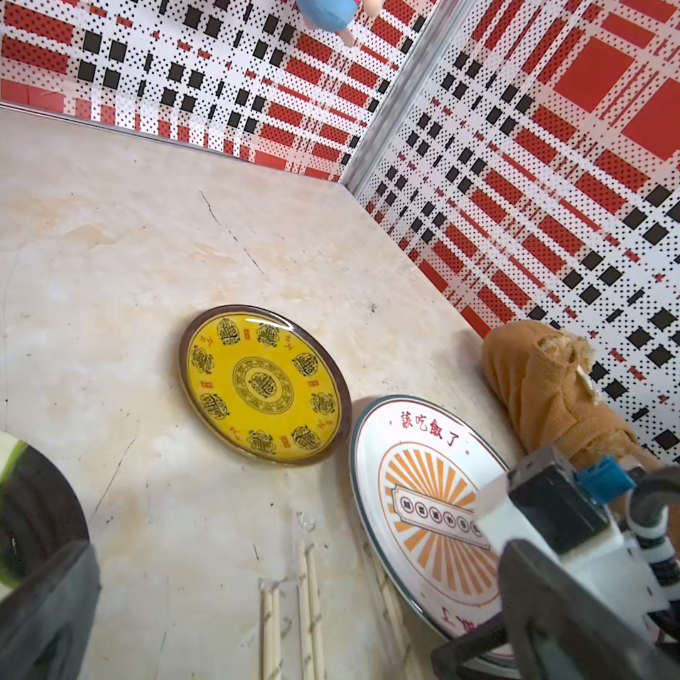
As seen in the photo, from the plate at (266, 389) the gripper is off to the right.
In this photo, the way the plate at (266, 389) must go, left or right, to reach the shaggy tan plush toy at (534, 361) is right.
